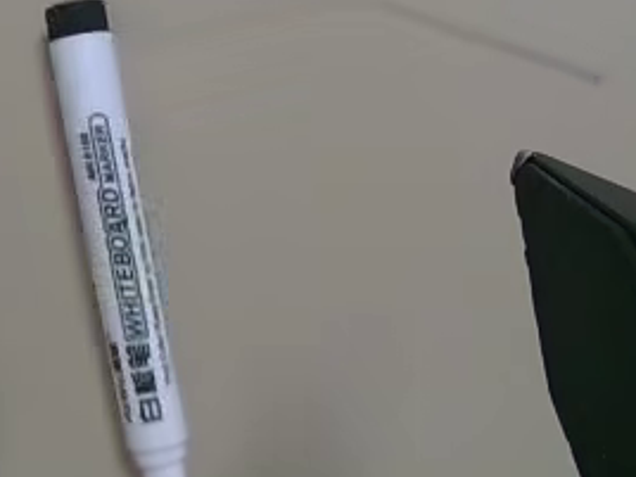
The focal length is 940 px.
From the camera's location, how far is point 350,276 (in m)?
0.218

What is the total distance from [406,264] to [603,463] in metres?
0.114

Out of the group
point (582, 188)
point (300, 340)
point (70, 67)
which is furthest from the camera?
point (300, 340)

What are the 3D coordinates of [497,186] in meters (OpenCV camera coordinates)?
(0.039, -0.012, 0.217)

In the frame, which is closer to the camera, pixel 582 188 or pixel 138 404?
pixel 582 188

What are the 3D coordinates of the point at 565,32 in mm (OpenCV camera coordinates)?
(55, -46, 215)

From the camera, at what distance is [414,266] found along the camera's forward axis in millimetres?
218

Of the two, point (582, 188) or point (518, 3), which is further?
point (518, 3)

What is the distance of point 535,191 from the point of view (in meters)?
0.122

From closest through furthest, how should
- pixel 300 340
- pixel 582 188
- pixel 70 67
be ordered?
pixel 582 188, pixel 70 67, pixel 300 340

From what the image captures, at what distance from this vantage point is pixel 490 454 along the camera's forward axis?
8.75 inches

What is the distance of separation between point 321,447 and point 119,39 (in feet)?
0.341

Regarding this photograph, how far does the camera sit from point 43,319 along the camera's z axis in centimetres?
21.6

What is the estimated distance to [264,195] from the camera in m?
0.215

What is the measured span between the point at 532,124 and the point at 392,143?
0.102 feet

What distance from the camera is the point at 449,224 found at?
217 millimetres

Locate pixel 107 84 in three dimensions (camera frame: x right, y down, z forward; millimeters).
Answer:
(-46, -34, 201)

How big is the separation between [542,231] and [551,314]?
0.010 meters

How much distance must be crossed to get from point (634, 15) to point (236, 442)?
13.1 cm

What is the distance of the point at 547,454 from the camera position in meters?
0.223

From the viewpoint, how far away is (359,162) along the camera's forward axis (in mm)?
216
